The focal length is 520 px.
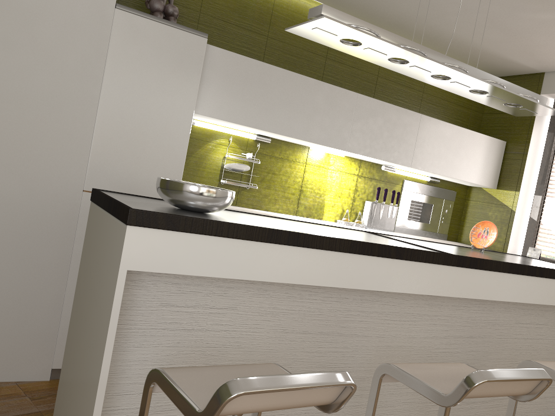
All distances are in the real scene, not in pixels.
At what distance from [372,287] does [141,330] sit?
93cm

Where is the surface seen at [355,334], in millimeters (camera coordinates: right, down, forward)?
(362, 586, 2414)

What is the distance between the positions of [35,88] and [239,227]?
1.54 meters

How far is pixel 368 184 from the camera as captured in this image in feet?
14.4

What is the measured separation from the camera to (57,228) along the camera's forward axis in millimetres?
2809

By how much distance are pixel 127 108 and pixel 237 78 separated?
2.51 ft

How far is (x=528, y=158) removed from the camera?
14.7 feet

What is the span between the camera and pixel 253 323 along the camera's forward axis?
7.03 feet

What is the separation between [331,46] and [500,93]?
3.16 feet

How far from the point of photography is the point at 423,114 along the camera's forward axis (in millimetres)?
4565

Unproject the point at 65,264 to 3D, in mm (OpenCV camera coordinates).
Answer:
(-1152, 305, 2851)

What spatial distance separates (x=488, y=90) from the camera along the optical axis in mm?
2709

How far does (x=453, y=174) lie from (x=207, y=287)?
9.82 ft

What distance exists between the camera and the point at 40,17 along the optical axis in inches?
104

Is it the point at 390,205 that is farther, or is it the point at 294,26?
the point at 390,205

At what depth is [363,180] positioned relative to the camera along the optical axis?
171 inches

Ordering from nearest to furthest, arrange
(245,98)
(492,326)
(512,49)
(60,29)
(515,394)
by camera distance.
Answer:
(515,394) → (60,29) → (492,326) → (245,98) → (512,49)

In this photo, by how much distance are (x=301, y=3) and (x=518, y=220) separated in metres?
2.60

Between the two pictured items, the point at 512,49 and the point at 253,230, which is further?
the point at 512,49

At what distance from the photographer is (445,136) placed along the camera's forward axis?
4.28 metres

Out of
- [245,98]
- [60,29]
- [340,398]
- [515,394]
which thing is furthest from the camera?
[245,98]

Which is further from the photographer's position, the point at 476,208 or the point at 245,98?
the point at 476,208

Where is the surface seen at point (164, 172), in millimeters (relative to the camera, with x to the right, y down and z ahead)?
(-656, -207, 3050)
